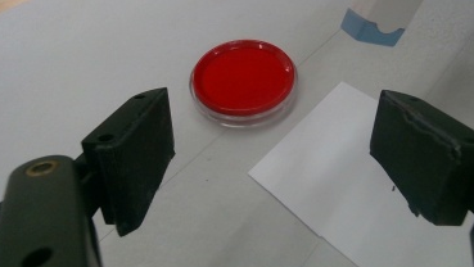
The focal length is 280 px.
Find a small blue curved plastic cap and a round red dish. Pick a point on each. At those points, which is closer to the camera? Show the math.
Small blue curved plastic cap: at (362, 30), depth ≈ 10.6 cm
Round red dish: at (243, 73), depth ≈ 21.0 cm
Compare the depths: 10.6 < 21.0
Closer: small blue curved plastic cap
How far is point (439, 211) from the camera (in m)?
0.062
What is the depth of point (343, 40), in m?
0.245
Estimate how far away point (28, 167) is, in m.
0.066
